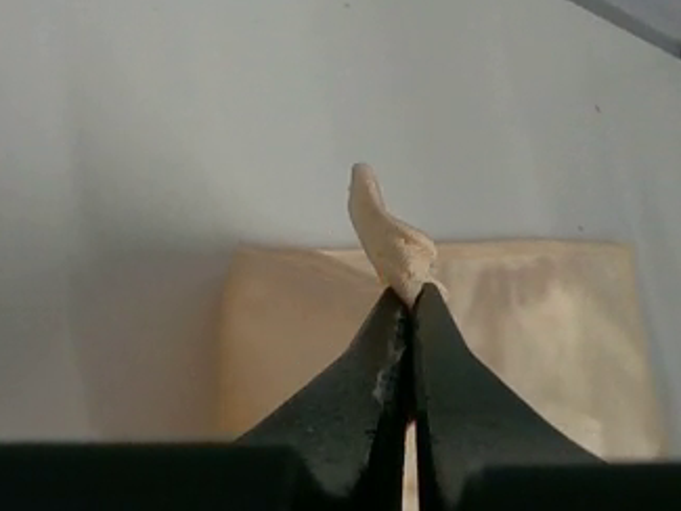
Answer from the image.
0.2 m: is the spot at (298, 405) farther than that from the camera? Answer yes or no.
no
0.1 m: is the spot at (93, 359) farther than that from the camera? Answer yes or no.
yes
0.22 m: is the spot at (497, 24) farther than that from the camera? Answer yes or no.
yes
0.32 m: is the spot at (133, 223) farther than that from the camera? Answer yes or no.
no
0.6 m: is the spot at (516, 61) farther than that from the camera? Answer yes or no.
no
0.3 m: is the spot at (447, 5) farther than that from the camera? Answer yes or no.
yes
